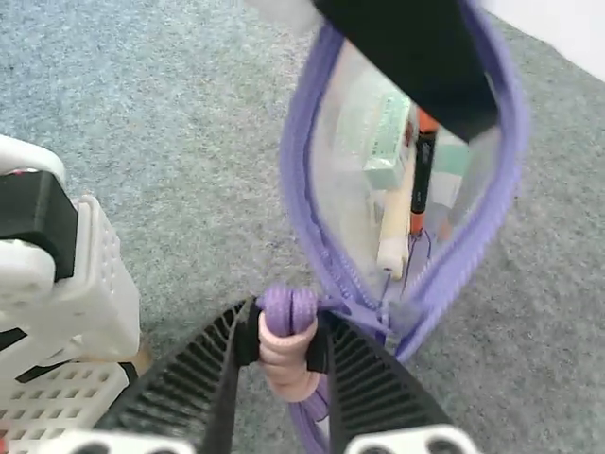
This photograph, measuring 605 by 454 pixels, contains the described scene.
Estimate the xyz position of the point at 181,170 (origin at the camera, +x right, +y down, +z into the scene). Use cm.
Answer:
(-10.2, -4.5, 33.5)

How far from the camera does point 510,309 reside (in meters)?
0.278

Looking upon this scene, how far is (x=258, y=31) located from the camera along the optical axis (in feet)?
1.521

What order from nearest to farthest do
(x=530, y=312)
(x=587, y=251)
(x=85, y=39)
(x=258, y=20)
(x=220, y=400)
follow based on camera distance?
(x=220, y=400)
(x=530, y=312)
(x=587, y=251)
(x=85, y=39)
(x=258, y=20)

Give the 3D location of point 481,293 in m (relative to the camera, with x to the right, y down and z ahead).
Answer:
(0.113, 0.044, 0.284)

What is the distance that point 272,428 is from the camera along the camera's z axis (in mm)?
227

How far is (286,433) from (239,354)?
141 millimetres

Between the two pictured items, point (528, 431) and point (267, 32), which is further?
point (267, 32)

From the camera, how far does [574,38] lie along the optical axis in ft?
1.495

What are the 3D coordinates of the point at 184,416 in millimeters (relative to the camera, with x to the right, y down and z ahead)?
(-24, 35, 80)

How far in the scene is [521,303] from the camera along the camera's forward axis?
0.282 m

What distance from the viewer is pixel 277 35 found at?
0.460m

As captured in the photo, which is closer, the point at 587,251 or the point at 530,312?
the point at 530,312

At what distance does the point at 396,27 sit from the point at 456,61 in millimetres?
15

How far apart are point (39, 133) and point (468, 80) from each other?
368mm

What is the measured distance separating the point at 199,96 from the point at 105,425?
357mm

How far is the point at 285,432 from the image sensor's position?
0.745ft

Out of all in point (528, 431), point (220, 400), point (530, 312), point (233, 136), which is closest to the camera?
point (220, 400)

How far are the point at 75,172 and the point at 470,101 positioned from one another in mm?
318

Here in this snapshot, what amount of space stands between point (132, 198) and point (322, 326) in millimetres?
244

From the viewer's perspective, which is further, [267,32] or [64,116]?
[267,32]

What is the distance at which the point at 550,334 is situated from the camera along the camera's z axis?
0.269 metres

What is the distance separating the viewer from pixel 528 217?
0.327 meters
